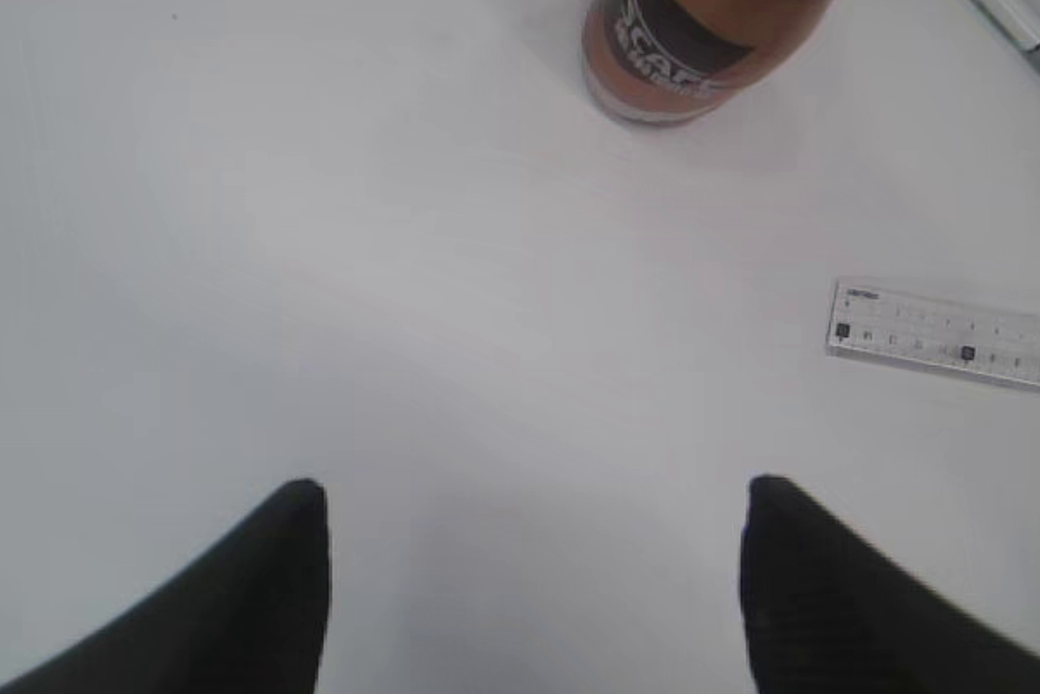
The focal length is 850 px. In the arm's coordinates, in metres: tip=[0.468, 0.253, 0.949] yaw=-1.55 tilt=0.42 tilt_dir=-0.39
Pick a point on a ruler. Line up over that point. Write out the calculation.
Ruler: pixel (945, 336)
Spot straight below the gripper: (438, 411)
Offset right in the image ≈ 0.197 m
Offset up in the image ≈ 0.028 m
Image right, in the arm's axes = (cos(yaw), sin(yaw)) = (cos(-1.55), sin(-1.55)) = (0.021, -1.000)
Image up, in the arm's axes = (-sin(yaw), cos(yaw)) = (1.000, 0.021)
Move = offset right * image right + offset up * image up = 0.197 * (0.021, -1.000) + 0.028 * (1.000, 0.021) = (0.032, -0.196) m
Goal = tip + move = (0.468, 0.253) + (0.032, -0.196) = (0.500, 0.057) m
Distance to move = sqrt(0.032^2 + (-0.196)^2) = 0.199 m
Lined up to begin with (within 0.02 m)? 0.199 >= 0.02, so no
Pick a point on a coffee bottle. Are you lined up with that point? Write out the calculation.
Coffee bottle: pixel (703, 25)
Spot straight below the gripper: (438, 411)
Offset right in the image ≈ 0.062 m
Offset up in the image ≈ 0.110 m
Image right, in the arm's axes = (cos(yaw), sin(yaw)) = (cos(-1.55), sin(-1.55)) = (0.021, -1.000)
Image up, in the arm's axes = (-sin(yaw), cos(yaw)) = (1.000, 0.021)
Move = offset right * image right + offset up * image up = 0.062 * (0.021, -1.000) + 0.110 * (1.000, 0.021) = (0.111, -0.060) m
Goal = tip + move = (0.468, 0.253) + (0.111, -0.060) = (0.579, 0.193) m
Distance to move = sqrt(0.111^2 + (-0.060)^2) = 0.126 m
Lined up (within 0.02 m)? 0.126 >= 0.02, so no
